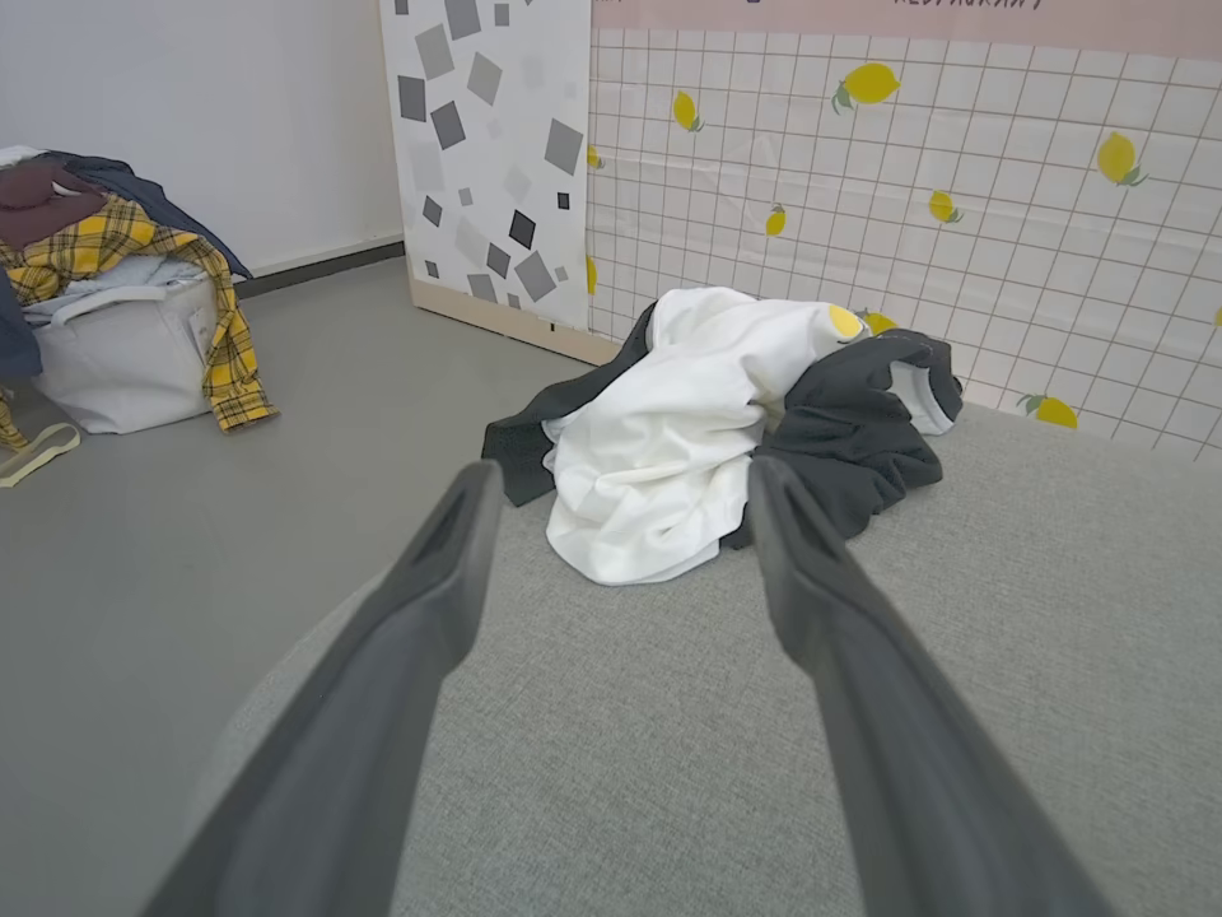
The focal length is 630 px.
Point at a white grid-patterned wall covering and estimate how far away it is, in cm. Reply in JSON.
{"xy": [1073, 284], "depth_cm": 78.4}
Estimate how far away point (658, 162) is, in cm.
103.9
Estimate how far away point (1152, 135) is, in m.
0.681
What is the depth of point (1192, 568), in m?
0.307
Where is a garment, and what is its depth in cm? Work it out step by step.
Position in the image: (32, 201)
Edge pixels: (18, 164), (49, 235)
Size in pixels = √((49 - 18)² + (235 - 164)²) = 77 px
Real size ≈ 11.4 cm
Depth = focal length × real size / size in pixels = 630 × 11.4 / 77 = 93.3 cm
